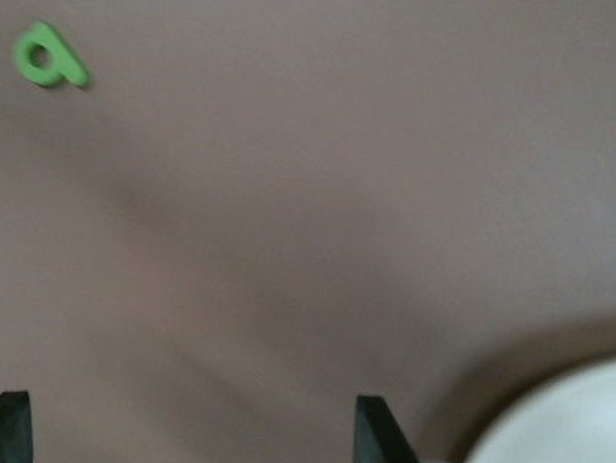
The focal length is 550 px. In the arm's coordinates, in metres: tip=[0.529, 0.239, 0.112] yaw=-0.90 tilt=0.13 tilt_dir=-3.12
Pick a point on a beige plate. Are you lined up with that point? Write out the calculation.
Beige plate: at (586, 435)
Going straight down, the gripper lands at: (228, 275)
Offset right in the image ≈ 0.182 m
Offset up in the image ≈ -0.079 m
Image right, in the arm's axes = (cos(yaw), sin(yaw)) = (cos(-0.90), sin(-0.90)) = (0.622, -0.783)
Image up, in the arm's axes = (-sin(yaw), cos(yaw)) = (0.783, 0.622)
Move = offset right · image right + offset up · image up = 0.182 · (0.622, -0.783) + (-0.079) · (0.783, 0.622) = (0.051, -0.192) m
New position = tip + move = (0.529, 0.239) + (0.051, -0.192) = (0.580, 0.047) m
Distance to move = √(0.051² + (-0.192)²) = 0.199 m
Lined up (within 0.02 m)? 0.199 ≥ 0.02, so no
